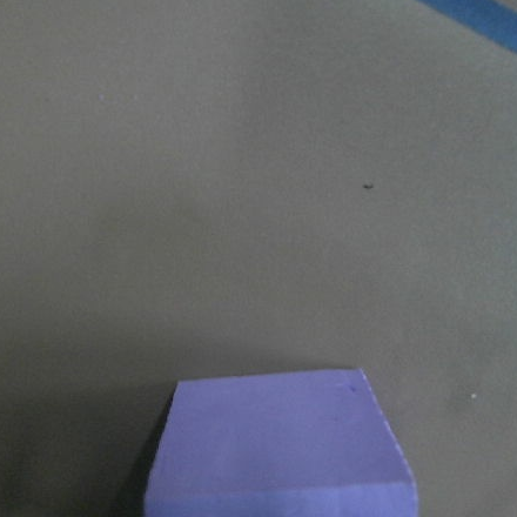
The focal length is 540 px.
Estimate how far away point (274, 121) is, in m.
0.16
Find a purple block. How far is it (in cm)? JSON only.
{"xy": [297, 443], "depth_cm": 13.5}
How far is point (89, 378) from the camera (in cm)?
17.2
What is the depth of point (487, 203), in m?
0.16
